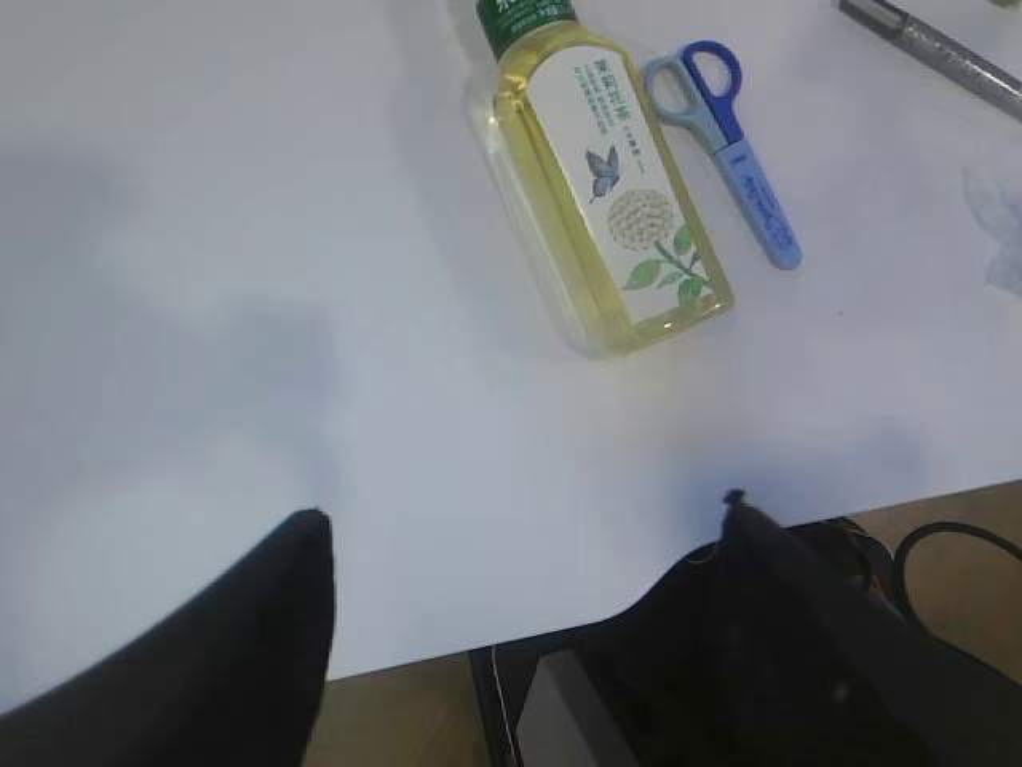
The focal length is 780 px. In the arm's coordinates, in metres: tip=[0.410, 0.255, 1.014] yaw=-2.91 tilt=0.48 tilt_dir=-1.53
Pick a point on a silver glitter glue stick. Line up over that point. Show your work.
Silver glitter glue stick: pixel (899, 27)
Spot straight below the gripper: (465, 479)
Gap right in the image ~ 0.217 m
Gap up in the image ~ 0.231 m
Image right, in the arm's axes = (cos(yaw), sin(yaw)) = (cos(-2.91), sin(-2.91)) = (-0.973, -0.230)
Image up, in the arm's axes = (-sin(yaw), cos(yaw)) = (0.230, -0.973)
Move = gap right * image right + gap up * image up = 0.217 * (-0.973, -0.230) + 0.231 * (0.230, -0.973) = (-0.158, -0.275) m
Goal = tip + move = (0.410, 0.255) + (-0.158, -0.275) = (0.252, -0.020) m
Length of the move = sqrt((-0.158)**2 + (-0.275)**2) = 0.317 m
Lined up before moving (within 0.02 m)? 0.317 >= 0.02, so no
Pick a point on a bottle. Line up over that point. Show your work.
Bottle: pixel (623, 232)
Spot straight below the gripper: (465, 479)
Gap right in the image ~ 0.061 m
Gap up in the image ~ 0.106 m
Image right, in the arm's axes = (cos(yaw), sin(yaw)) = (cos(-2.91), sin(-2.91)) = (-0.973, -0.230)
Image up, in the arm's axes = (-sin(yaw), cos(yaw)) = (0.230, -0.973)
Move = gap right * image right + gap up * image up = 0.061 * (-0.973, -0.230) + 0.106 * (0.230, -0.973) = (-0.035, -0.117) m
Goal = tip + move = (0.410, 0.255) + (-0.035, -0.117) = (0.375, 0.138) m
Length of the move = sqrt((-0.035)**2 + (-0.117)**2) = 0.122 m
Lined up before moving (within 0.02 m)? 0.122 >= 0.02, so no
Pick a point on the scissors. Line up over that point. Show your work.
Scissors: pixel (711, 119)
Spot straight below the gripper: (465, 479)
Gap right in the image ~ 0.118 m
Gap up in the image ~ 0.180 m
Image right, in the arm's axes = (cos(yaw), sin(yaw)) = (cos(-2.91), sin(-2.91)) = (-0.973, -0.230)
Image up, in the arm's axes = (-sin(yaw), cos(yaw)) = (0.230, -0.973)
Move = gap right * image right + gap up * image up = 0.118 * (-0.973, -0.230) + 0.180 * (0.230, -0.973) = (-0.073, -0.202) m
Goal = tip + move = (0.410, 0.255) + (-0.073, -0.202) = (0.337, 0.053) m
Length of the move = sqrt((-0.073)**2 + (-0.202)**2) = 0.215 m
Lined up before moving (within 0.02 m)? 0.215 >= 0.02, so no
